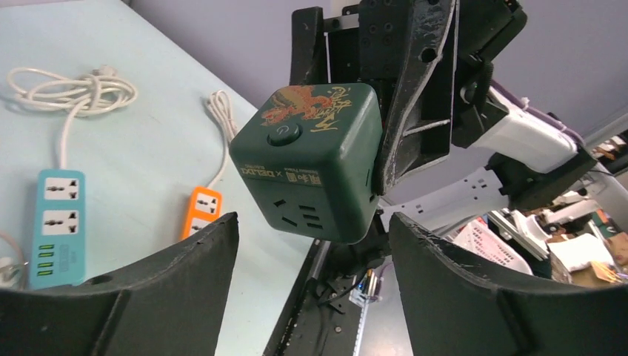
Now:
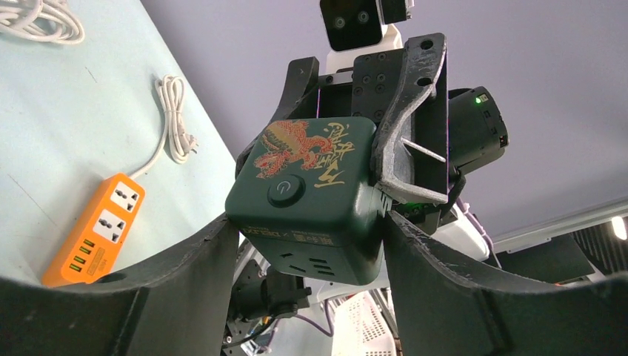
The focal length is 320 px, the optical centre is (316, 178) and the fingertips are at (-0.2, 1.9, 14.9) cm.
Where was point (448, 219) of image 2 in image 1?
[496, 116]
